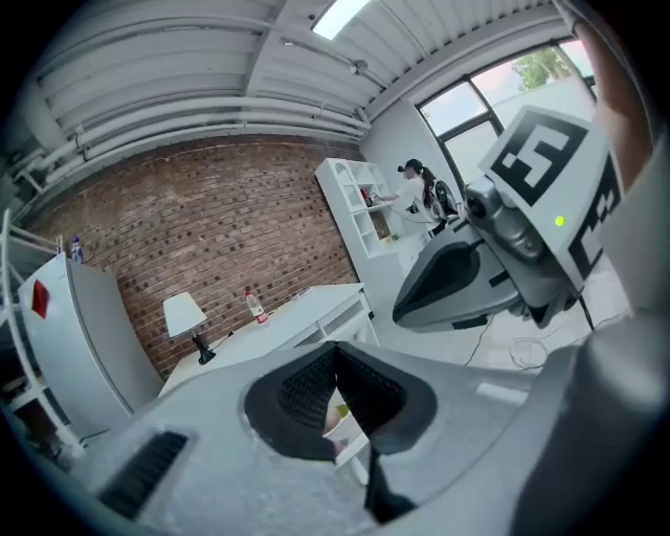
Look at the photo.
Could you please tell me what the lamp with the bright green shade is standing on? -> The lampshade is white, not green; it's on the desk.
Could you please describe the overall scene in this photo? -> This is a wide, fisheye view of an indoor room with a brick wall, a pale ceiling with exposed pipes, and large windows on the right. A desk with a lamp and a bottle stands along the wall, and a person in a dark cap is near a shelving unit. Gripper parts fill the foreground, and another device carrying black-and-white square markers is on the right.
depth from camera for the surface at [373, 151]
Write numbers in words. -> two hundred thirty-two centimetres
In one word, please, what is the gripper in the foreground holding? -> Nothing
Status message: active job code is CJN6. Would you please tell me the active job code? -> The active job code is CJN6.
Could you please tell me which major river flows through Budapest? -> The Danube
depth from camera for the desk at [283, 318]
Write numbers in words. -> ninety centimetres
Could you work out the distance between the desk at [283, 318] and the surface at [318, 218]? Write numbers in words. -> one hundred seventeen centimetres
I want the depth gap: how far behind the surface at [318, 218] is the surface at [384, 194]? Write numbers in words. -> forty-three centimetres
